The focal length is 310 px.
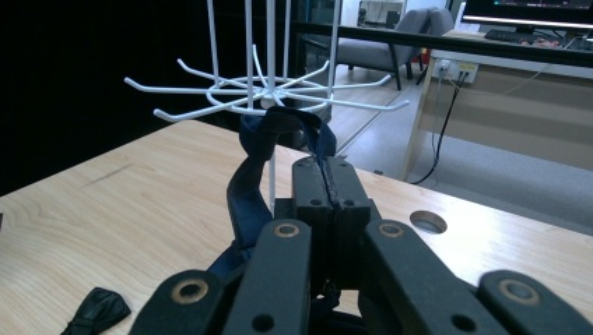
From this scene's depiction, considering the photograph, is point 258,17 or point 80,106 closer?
point 80,106

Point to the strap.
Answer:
[252,173]

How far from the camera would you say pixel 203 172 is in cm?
51.2

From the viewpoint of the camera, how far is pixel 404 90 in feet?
10.20

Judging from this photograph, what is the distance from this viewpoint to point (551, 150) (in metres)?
1.28

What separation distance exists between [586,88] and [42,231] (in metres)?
1.64

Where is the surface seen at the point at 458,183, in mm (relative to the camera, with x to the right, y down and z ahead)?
(917, 93, 1713)

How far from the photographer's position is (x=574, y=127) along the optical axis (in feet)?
3.96

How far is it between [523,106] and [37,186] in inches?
62.08

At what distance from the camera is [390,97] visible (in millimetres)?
2912

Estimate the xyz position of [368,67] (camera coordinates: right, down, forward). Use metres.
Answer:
(0.755, -1.036, 3.154)

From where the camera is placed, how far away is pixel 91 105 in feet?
3.57

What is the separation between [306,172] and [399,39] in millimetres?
1087

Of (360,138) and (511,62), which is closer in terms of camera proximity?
(511,62)

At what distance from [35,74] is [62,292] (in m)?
0.92

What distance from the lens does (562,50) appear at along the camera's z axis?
2.742 ft

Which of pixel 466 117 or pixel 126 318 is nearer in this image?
pixel 126 318

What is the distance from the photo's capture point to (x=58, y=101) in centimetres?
99.0
